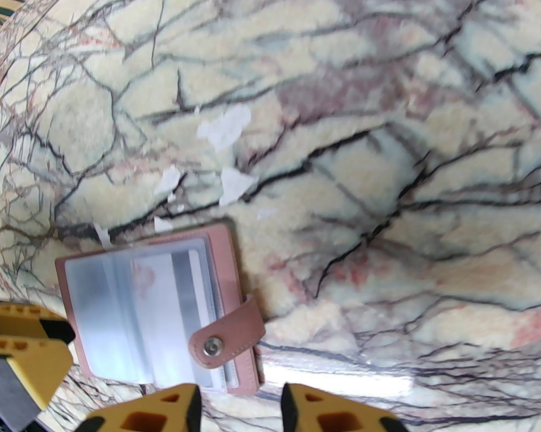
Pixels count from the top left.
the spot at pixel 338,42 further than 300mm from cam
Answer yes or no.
No.

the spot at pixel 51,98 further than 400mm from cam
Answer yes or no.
No.

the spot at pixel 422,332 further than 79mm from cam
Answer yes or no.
Yes.

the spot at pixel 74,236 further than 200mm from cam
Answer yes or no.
Yes.

